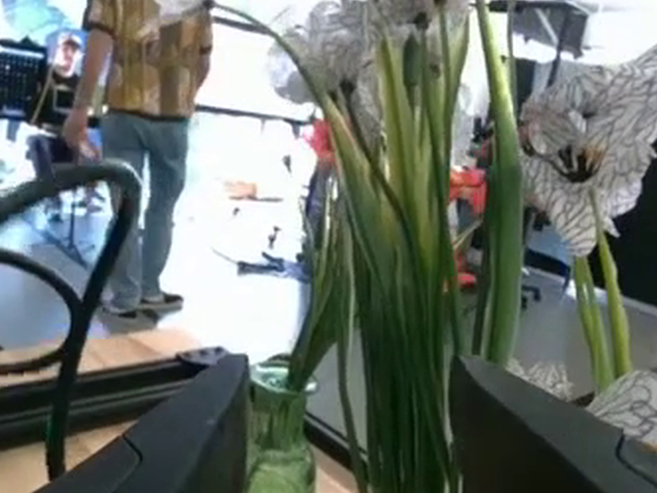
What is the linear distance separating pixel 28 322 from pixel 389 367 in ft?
9.63

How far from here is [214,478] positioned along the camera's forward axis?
7.4 centimetres

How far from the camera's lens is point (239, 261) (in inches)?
168.46

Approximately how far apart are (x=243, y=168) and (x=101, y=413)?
4323 millimetres

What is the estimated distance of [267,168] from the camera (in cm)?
491.6

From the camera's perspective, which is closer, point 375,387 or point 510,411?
point 510,411

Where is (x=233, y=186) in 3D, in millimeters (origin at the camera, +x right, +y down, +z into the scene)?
(-706, -443, 4771)

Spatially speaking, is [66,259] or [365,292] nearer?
[365,292]

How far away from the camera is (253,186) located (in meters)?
4.85

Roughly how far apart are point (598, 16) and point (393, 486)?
18.868 feet

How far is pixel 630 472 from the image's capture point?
67mm

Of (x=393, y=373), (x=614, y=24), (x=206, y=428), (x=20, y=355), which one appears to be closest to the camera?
(x=206, y=428)

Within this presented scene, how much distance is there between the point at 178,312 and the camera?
3.14 m

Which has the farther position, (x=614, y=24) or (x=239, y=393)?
(x=614, y=24)

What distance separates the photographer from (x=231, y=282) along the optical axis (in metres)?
3.79

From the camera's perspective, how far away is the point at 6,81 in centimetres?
355.7

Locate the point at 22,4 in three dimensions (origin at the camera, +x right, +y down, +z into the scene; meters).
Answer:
(-1.812, -1.429, 3.778)

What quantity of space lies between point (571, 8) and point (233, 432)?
5.54 metres

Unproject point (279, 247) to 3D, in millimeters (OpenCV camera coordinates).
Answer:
(-346, 10, 4452)

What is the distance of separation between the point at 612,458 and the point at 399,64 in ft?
0.35

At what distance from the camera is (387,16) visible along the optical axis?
0.15 meters

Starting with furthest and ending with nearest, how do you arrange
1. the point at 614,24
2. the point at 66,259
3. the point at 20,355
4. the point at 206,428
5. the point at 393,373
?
the point at 614,24
the point at 66,259
the point at 20,355
the point at 393,373
the point at 206,428
